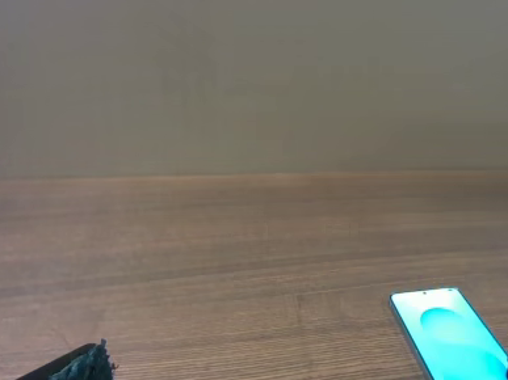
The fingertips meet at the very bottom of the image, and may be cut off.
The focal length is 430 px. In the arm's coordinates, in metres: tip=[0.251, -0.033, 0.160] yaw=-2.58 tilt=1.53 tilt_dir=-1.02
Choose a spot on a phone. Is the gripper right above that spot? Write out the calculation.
Phone: pixel (462, 354)
Spot straight below the gripper: below the image
Error right in the image ~ 0.122 m
Error up in the image ~ 0.169 m
Image right, in the arm's axes = (cos(yaw), sin(yaw)) = (cos(-2.58), sin(-2.58)) = (-0.846, -0.533)
Image up, in the arm's axes = (-sin(yaw), cos(yaw)) = (0.533, -0.846)
Move = error right * image right + error up * image up = 0.122 * (-0.846, -0.533) + 0.169 * (0.533, -0.846) = (-0.013, -0.208) m
New position = tip + move = (0.251, -0.033) + (-0.013, -0.208) = (0.238, -0.241) m
Distance to move = sqrt((-0.013)**2 + (-0.208)**2) = 0.208 m
Lined up (within 0.02 m)? 0.208 >= 0.02, so no
